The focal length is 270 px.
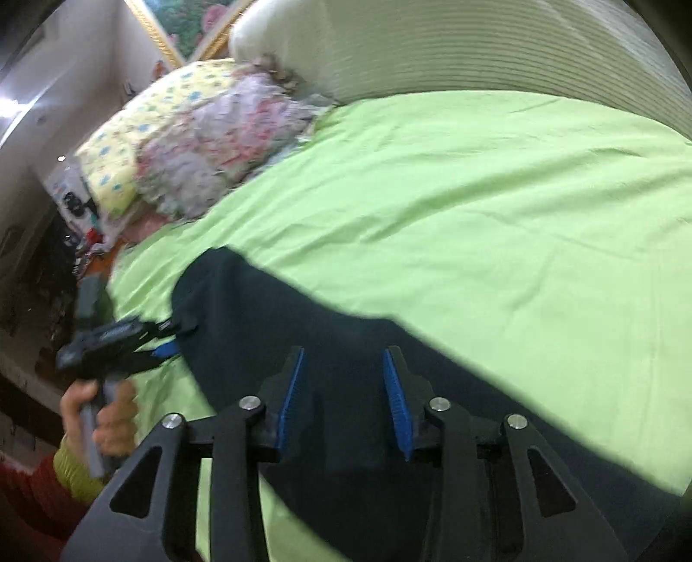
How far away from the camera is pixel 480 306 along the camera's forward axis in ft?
0.52

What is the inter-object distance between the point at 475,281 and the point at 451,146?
0.558ft

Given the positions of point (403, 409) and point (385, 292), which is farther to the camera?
point (385, 292)

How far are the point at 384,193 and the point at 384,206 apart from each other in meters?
0.02

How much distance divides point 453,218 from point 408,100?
258 mm

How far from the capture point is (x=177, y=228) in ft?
1.59

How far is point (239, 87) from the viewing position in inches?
16.91

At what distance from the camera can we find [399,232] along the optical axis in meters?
0.22

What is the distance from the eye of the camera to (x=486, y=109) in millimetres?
239

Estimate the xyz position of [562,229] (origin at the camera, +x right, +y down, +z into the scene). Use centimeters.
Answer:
(16.7, -4.5, 15.0)

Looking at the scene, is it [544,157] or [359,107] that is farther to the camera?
[359,107]

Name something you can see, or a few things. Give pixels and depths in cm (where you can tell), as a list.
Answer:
- pants [267, 311]
- sheet [476, 208]: 19.9 cm

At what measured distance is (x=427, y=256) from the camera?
0.20 metres

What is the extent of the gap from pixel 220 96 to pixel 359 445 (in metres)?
0.66

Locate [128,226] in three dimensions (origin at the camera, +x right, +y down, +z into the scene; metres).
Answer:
(-0.540, -0.155, 0.491)

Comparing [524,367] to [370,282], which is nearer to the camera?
[524,367]

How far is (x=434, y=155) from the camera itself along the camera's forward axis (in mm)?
251

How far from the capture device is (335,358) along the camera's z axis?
16.7 centimetres
